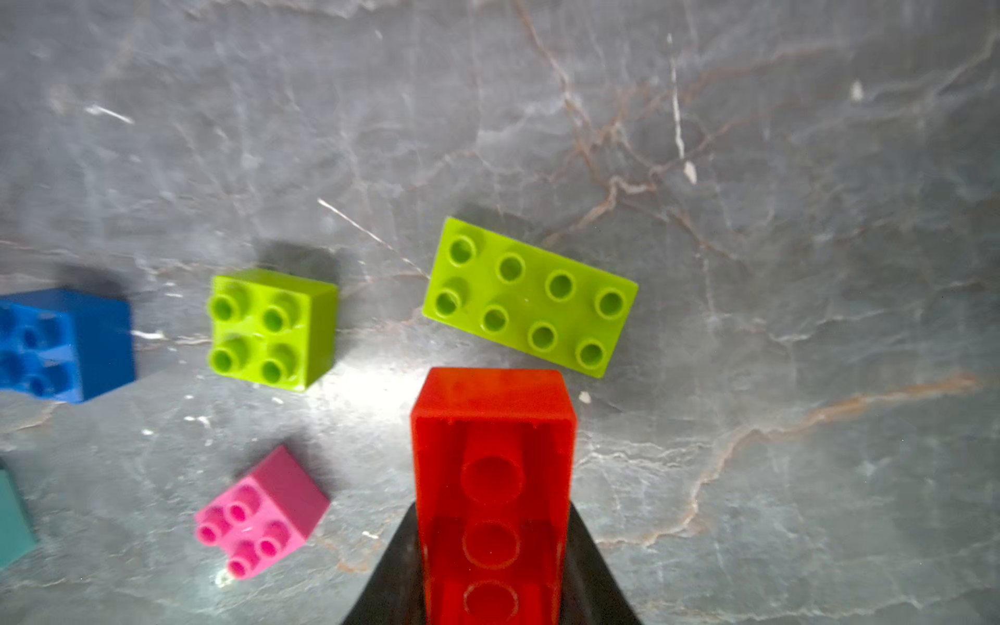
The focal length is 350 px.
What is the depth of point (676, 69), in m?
0.10
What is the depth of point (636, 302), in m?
0.12
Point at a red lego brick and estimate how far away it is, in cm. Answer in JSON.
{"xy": [491, 420], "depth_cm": 6.7}
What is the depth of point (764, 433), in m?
0.13
